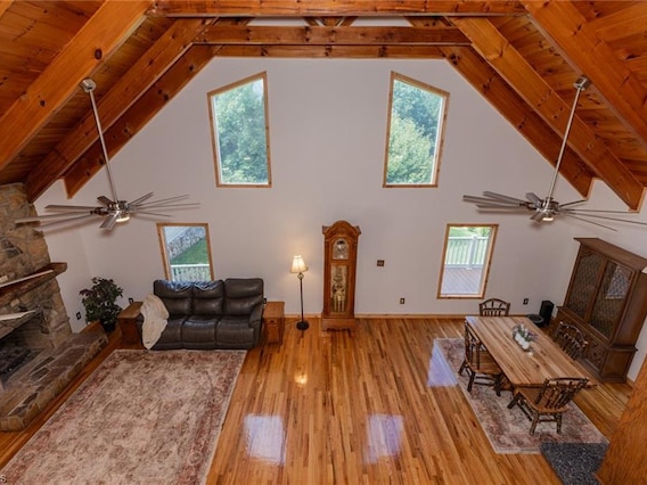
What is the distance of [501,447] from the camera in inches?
157

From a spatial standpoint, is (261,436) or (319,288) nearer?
(261,436)

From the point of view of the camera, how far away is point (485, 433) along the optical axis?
4.19 m

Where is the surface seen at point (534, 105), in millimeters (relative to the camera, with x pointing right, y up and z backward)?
(2730, 1774, -4294)

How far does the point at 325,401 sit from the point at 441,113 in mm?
4849

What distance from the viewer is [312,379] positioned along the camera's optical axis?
507cm

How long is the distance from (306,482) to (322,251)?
3567 mm

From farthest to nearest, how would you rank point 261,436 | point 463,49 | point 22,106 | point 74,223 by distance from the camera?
point 74,223, point 463,49, point 261,436, point 22,106

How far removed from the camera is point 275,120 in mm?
5415

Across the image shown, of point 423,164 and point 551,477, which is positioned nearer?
point 551,477

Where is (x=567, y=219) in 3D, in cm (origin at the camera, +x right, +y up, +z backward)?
(444, 42, -605)

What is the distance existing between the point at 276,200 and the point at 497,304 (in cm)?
485

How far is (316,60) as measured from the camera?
5.12 m

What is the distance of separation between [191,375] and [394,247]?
4.03m

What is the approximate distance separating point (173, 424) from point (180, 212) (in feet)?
11.1

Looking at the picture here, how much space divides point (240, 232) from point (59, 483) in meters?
3.98

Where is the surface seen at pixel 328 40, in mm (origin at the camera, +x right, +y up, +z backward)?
(72, 2836, -4653)

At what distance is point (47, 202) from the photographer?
539 centimetres

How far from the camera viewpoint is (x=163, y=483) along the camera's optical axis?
358 cm

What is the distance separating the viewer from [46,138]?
171 inches

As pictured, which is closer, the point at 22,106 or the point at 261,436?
the point at 22,106

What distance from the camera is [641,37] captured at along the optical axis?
2.83 metres

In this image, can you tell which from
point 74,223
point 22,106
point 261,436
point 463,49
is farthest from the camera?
point 74,223
